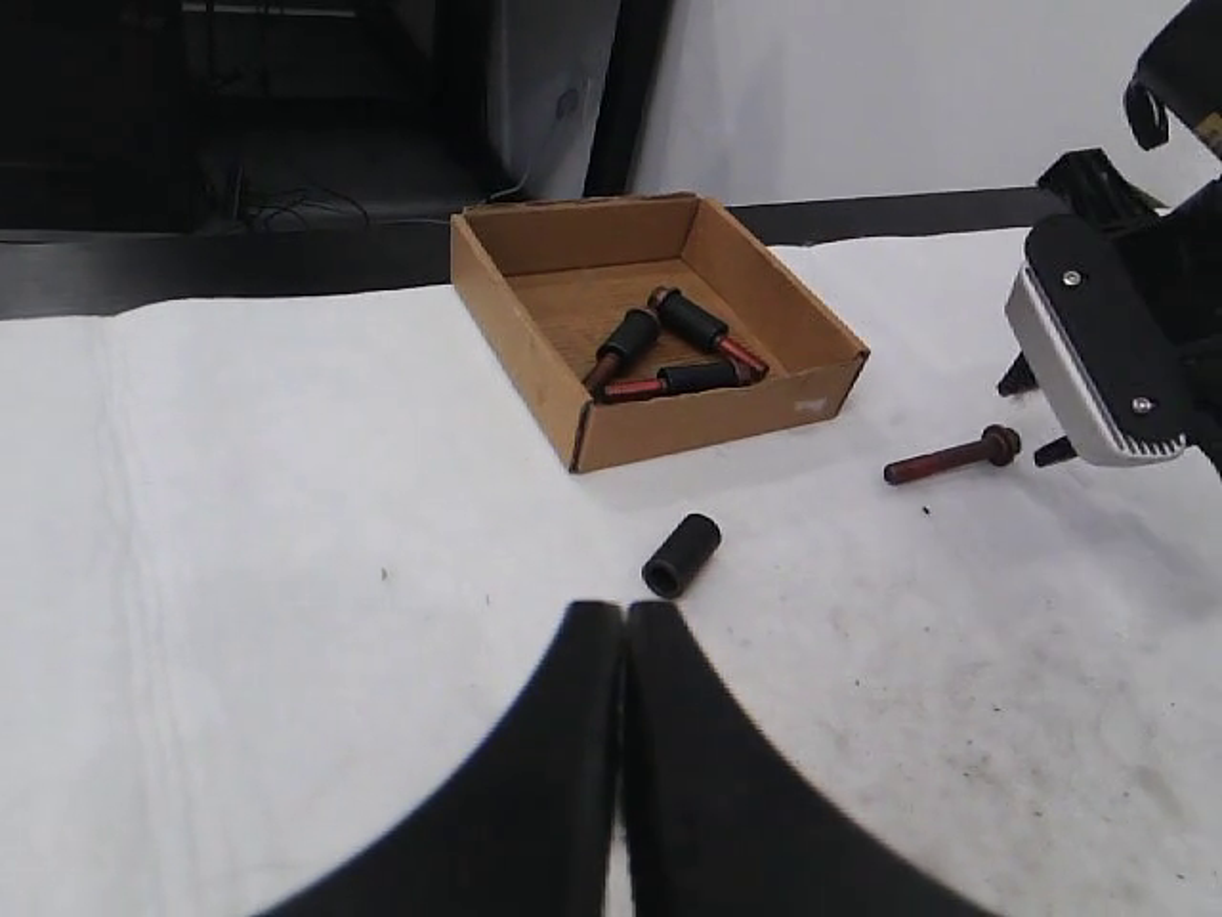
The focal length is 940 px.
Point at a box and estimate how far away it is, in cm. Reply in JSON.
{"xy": [548, 276], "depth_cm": 51.3}
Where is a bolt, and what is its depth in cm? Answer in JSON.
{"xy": [999, 444], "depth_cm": 45.5}
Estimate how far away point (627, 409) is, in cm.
38.7
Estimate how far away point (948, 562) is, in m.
0.403
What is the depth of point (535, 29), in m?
1.760
